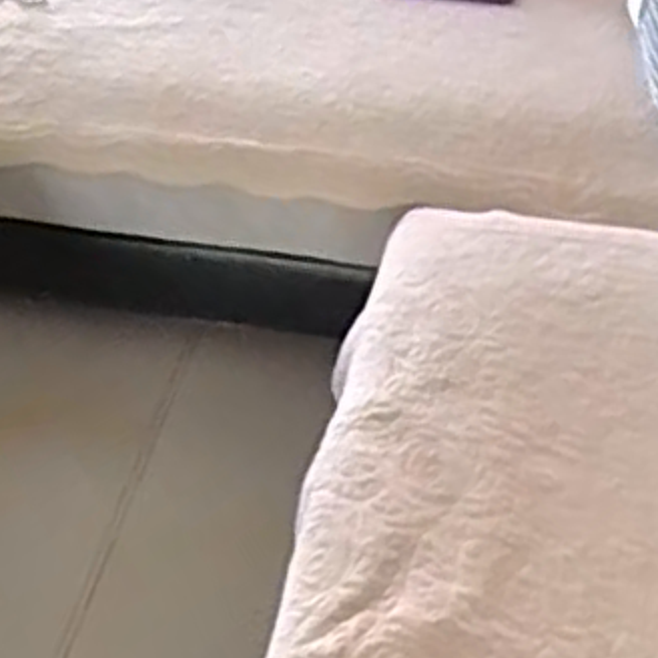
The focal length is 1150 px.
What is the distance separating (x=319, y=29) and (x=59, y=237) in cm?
50.2

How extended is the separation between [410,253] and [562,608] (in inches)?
18.79

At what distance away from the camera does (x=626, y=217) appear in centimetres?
141.8

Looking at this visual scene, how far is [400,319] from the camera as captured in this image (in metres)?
1.289

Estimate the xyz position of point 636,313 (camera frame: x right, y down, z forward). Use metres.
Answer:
(0.321, -0.019, 1.256)

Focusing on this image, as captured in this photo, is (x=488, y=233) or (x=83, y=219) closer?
(x=488, y=233)

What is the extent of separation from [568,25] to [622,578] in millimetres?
905

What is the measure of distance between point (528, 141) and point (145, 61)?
574 millimetres

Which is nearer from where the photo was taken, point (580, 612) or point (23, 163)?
point (580, 612)

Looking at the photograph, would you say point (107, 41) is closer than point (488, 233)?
No

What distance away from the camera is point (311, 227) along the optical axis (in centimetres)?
155.6

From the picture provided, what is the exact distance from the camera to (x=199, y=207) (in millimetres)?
1573

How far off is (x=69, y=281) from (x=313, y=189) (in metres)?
0.410

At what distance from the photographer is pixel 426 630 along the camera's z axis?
39.40 inches

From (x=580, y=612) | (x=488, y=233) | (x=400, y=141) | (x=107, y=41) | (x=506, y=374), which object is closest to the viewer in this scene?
(x=580, y=612)

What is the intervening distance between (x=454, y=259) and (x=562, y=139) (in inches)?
10.78

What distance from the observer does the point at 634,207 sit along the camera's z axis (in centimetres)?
142.6

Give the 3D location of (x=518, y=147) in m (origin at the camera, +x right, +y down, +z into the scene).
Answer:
(0.243, -0.235, 1.497)

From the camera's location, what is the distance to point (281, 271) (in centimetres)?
158.6

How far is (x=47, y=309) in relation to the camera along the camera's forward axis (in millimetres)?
1711

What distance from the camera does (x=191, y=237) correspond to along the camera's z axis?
5.220 ft

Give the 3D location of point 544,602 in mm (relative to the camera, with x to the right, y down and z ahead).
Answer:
(181, 230, 1043)

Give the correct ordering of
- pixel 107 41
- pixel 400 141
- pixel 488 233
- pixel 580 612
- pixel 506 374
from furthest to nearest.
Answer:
pixel 107 41 → pixel 400 141 → pixel 488 233 → pixel 506 374 → pixel 580 612
